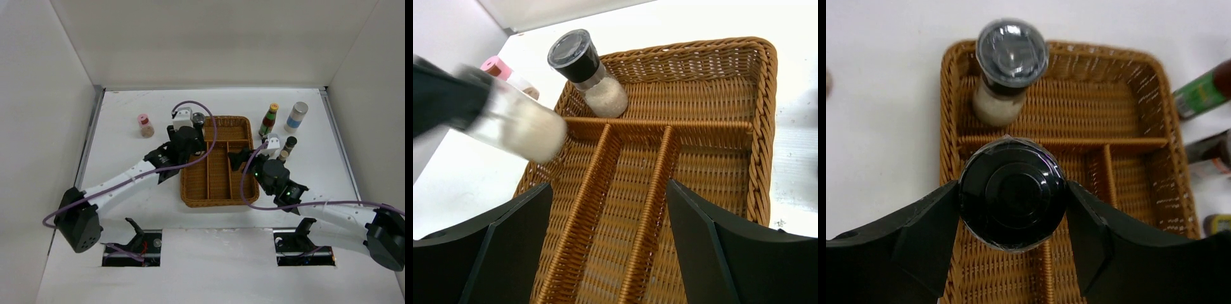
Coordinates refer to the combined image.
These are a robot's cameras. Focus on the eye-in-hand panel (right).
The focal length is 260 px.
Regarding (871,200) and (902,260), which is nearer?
(902,260)

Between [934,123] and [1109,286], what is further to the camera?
[934,123]

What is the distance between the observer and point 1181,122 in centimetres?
42.4

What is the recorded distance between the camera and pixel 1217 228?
14.72 inches

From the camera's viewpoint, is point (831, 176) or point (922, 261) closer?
point (922, 261)

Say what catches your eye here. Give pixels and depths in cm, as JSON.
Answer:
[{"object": "black-capped bottle", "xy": [1011, 190], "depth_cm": 12.9}, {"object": "wicker tray", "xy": [1133, 114], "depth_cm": 39.4}, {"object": "dark shiny cap", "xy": [1011, 49], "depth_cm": 22.3}]

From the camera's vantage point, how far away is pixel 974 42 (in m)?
0.307

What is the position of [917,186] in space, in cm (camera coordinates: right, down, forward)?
(-13.3, 4.2, 31.0)

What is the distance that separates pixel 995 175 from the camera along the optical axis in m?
0.130

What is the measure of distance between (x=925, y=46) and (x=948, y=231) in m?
0.314

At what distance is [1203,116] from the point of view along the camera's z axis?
43.7 centimetres

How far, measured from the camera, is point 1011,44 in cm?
22.4

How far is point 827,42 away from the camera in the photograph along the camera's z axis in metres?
0.328

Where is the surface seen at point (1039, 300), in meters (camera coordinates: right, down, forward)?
(0.013, 0.169, 0.293)

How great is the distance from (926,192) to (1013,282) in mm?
147

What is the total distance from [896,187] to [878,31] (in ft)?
0.701

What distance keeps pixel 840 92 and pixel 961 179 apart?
0.928 ft

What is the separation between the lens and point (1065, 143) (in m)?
0.304
